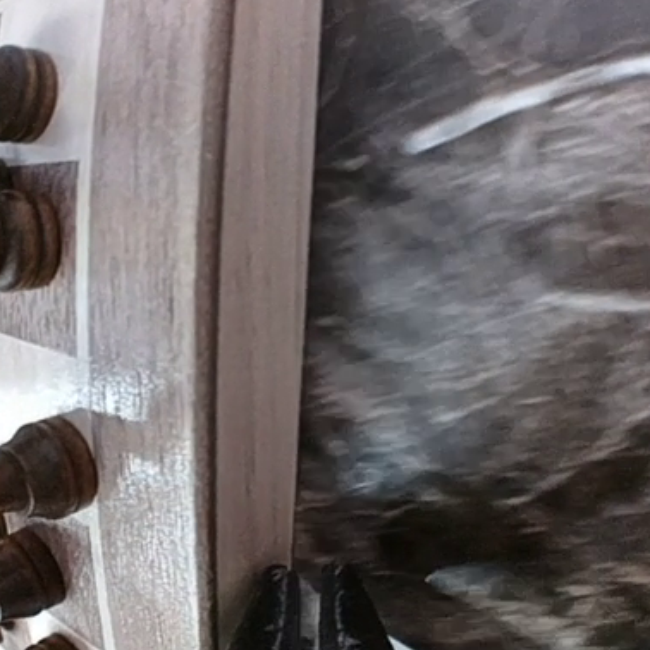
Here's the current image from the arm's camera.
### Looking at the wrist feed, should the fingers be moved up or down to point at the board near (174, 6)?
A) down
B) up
B

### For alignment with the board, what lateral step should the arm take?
2.0 cm left.

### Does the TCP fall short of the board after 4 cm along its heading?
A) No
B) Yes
A

